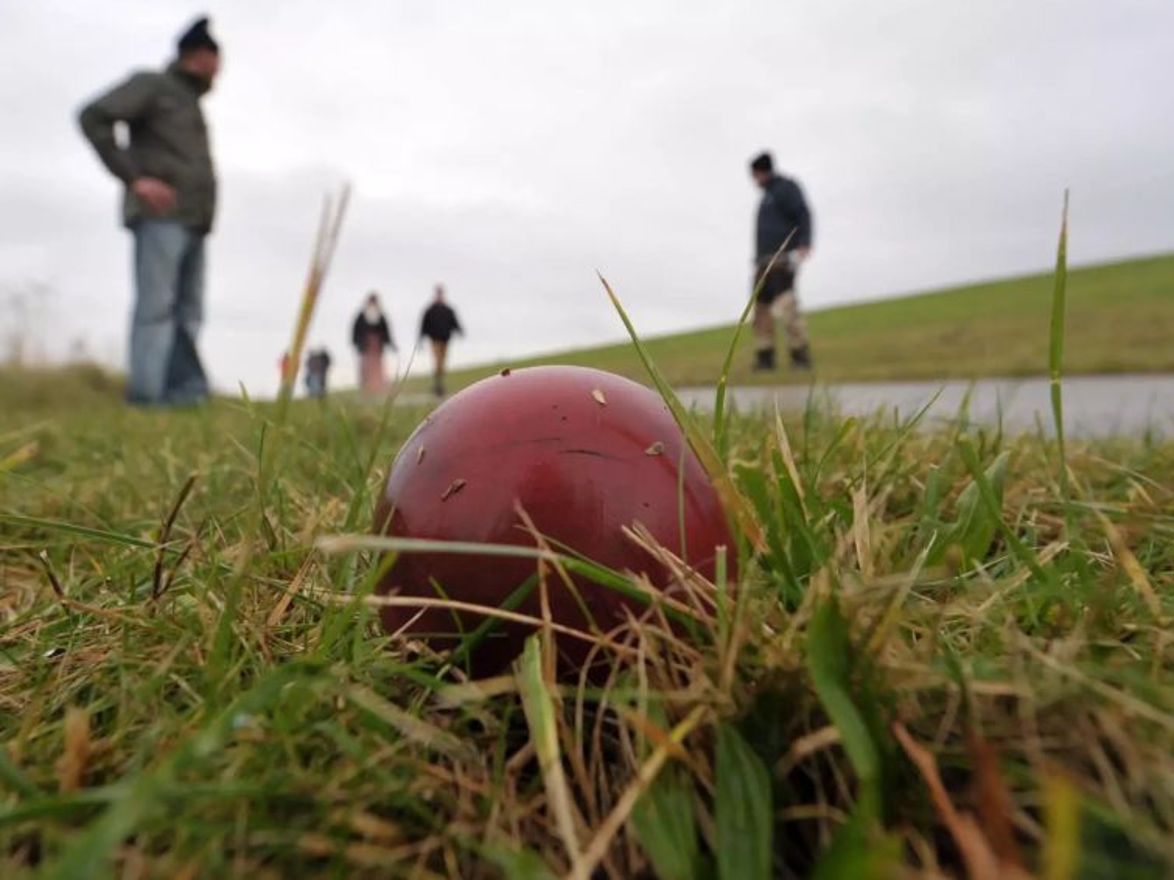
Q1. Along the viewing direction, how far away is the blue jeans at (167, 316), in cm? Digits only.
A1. 482.8

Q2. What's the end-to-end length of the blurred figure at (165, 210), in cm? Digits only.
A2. 164.4

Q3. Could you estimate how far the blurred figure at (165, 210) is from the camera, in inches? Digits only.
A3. 182.9

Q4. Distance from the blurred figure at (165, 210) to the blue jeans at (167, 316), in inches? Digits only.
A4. 18.9

